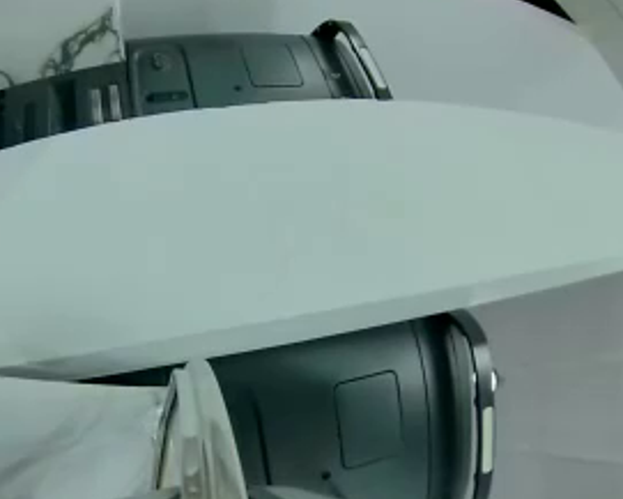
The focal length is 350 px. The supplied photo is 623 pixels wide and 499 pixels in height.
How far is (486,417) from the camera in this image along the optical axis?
571mm

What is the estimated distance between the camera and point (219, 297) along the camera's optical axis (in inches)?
10.08

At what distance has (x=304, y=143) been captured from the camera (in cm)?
33.5

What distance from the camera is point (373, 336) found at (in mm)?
607

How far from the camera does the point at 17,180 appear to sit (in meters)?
0.243

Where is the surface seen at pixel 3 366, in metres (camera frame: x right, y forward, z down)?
(-0.228, 0.184, 0.082)

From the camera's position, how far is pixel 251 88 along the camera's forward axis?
2.521 feet

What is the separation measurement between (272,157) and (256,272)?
0.113 meters

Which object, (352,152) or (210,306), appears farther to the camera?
(352,152)

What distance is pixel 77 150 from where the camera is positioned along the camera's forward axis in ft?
0.886

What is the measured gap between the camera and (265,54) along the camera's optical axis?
82.3 centimetres

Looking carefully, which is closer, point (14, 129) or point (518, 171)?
point (518, 171)

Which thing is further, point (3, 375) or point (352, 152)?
point (352, 152)

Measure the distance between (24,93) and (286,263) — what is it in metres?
0.741

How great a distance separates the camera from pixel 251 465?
0.479m

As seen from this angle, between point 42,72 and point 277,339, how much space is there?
37.1 centimetres

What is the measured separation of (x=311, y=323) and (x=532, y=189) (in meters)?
0.323

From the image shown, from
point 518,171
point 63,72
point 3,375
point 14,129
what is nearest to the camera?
point 3,375

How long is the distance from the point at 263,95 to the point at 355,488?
2.698 feet

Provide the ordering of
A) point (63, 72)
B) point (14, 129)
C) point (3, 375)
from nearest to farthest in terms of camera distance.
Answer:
point (3, 375)
point (63, 72)
point (14, 129)

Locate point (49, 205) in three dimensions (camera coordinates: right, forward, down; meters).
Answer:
(-0.218, 0.243, -0.046)

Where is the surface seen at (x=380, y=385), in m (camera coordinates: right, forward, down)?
(0.127, 0.584, 0.231)

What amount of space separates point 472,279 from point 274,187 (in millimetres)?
202
